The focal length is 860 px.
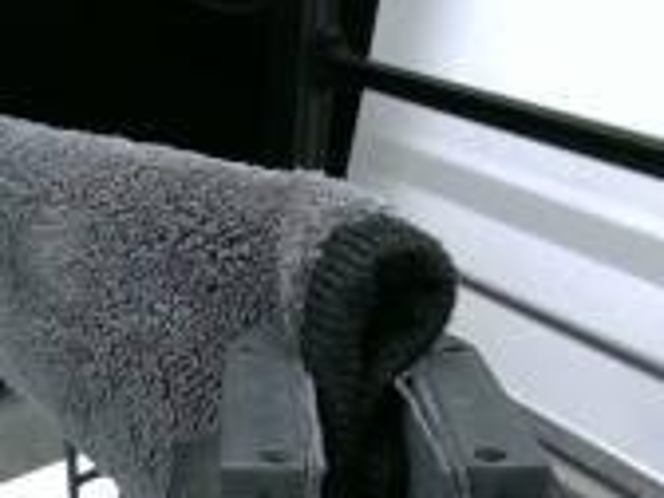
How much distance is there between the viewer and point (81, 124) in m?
1.42

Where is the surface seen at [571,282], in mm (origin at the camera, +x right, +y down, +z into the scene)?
(416, 63, 1545)

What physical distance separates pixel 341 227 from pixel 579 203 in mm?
1467

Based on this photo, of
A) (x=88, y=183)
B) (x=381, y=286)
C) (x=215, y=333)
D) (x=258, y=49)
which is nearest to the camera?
(x=381, y=286)

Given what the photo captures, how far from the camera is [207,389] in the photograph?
0.13 metres

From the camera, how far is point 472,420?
0.09 metres

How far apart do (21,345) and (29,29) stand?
1248 mm

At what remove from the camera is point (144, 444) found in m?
0.15

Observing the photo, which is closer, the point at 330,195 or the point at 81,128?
the point at 330,195

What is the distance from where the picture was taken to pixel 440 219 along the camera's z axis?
173.2 centimetres

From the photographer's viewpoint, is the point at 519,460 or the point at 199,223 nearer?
the point at 519,460

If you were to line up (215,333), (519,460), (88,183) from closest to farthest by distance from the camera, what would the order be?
(519,460) < (215,333) < (88,183)

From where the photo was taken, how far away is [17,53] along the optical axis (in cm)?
130.4

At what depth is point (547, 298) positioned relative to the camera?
1.59 metres

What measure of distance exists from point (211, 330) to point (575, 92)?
1.42 metres

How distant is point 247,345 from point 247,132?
1.57 m

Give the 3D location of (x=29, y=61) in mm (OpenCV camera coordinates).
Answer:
(-466, -286, 1321)

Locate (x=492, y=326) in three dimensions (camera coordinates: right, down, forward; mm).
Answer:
(308, 153, 1693)

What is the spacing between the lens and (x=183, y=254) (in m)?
0.14

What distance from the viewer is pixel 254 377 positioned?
0.309 ft

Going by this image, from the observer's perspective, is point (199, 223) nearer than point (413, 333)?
No

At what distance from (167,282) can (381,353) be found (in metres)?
0.05
